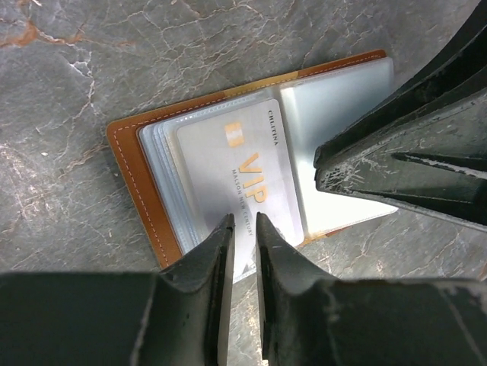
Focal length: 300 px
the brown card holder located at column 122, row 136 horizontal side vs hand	left
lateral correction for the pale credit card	0.2 cm to the left
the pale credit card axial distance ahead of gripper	2.0 cm
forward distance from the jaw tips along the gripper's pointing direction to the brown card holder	2.0 cm
